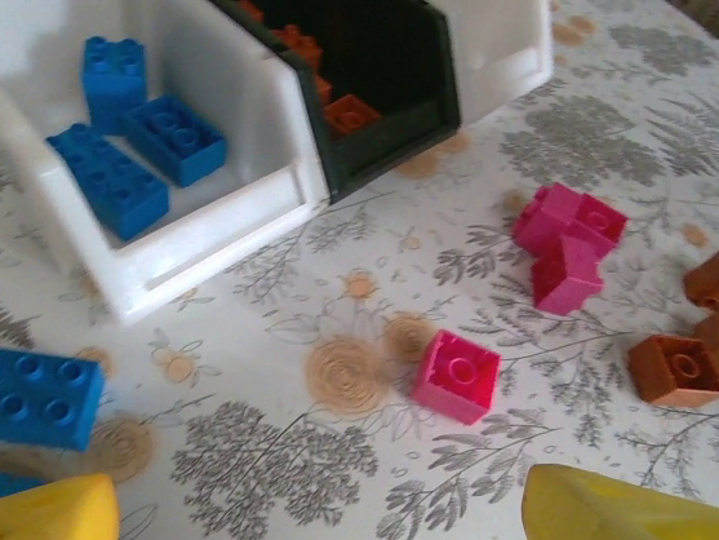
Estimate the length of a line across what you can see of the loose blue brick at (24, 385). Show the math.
Physical size ≈ 3.5 cm
Endpoints: (17, 443), (29, 351)
Size in the image = √((29 - 17)² + (443 - 351)²) = 93 px
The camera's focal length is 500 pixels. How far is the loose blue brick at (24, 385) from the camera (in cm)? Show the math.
Depth = focal length × physical size / size in the image = 500 × 3.5 / 93 = 18.8 cm
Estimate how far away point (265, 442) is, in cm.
21.6
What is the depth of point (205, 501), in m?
0.20
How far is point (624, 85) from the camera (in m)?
0.45
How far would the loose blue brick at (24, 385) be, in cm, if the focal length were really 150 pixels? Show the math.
Depth = focal length × physical size / size in the image = 150 × 3.5 / 93 = 5.6 cm
